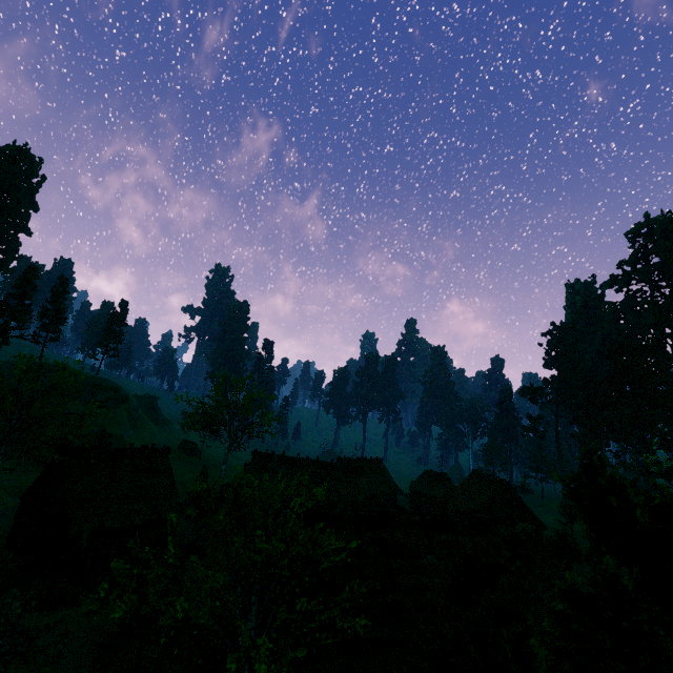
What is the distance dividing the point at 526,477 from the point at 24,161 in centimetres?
12173

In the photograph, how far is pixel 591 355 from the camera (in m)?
76.1

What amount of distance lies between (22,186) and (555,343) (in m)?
113

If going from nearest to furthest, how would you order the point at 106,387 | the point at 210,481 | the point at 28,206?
the point at 210,481, the point at 106,387, the point at 28,206

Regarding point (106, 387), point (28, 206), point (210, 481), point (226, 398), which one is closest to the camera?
point (226, 398)

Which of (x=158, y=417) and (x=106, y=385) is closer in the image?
(x=106, y=385)

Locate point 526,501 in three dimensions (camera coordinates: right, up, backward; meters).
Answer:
(39.45, -34.20, -69.94)

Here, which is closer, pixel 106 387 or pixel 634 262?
pixel 106 387

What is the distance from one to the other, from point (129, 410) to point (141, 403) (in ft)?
23.7

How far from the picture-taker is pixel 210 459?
67.6 meters

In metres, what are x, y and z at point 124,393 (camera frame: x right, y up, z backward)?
(-40.89, -11.06, -64.94)

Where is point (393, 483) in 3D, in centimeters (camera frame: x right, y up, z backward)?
(1042, -2666, -6116)

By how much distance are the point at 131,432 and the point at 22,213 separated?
163 ft

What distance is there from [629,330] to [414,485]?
56873mm

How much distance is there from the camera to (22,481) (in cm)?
3806

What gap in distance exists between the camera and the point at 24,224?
6831 cm

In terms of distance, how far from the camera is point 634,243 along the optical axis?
7344cm

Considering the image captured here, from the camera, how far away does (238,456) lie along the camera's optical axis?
78688 millimetres

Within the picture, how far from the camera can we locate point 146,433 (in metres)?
65.6

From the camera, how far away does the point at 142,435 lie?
207 ft

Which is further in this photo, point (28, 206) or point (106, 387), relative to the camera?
point (28, 206)

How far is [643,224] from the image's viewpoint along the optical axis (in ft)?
239

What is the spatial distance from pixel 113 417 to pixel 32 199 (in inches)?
1918
